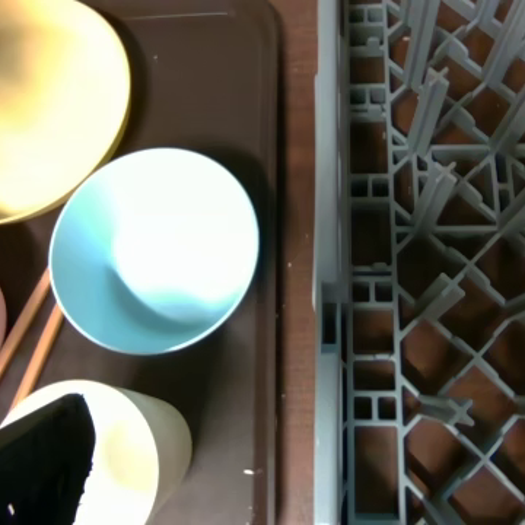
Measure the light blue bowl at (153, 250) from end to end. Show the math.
Actual span ~ 11.7 cm
Edges: (66, 312), (243, 190)
Span in pixels = sqrt((243 - 66)**2 + (312 - 190)**2) = 215 px
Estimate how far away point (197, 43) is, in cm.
35.1
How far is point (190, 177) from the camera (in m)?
0.283
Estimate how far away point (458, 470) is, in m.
0.263
